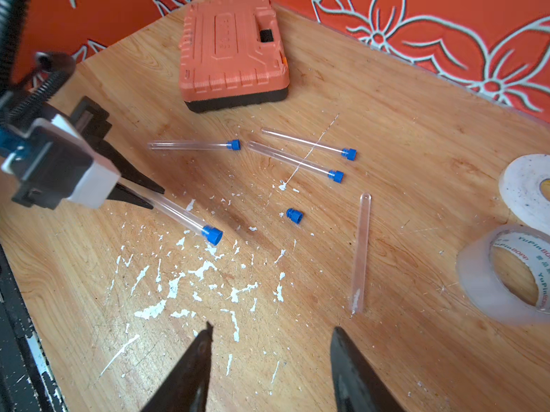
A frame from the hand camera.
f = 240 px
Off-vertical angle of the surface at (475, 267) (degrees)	3 degrees
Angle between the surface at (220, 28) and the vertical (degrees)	89 degrees
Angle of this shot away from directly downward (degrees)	29 degrees
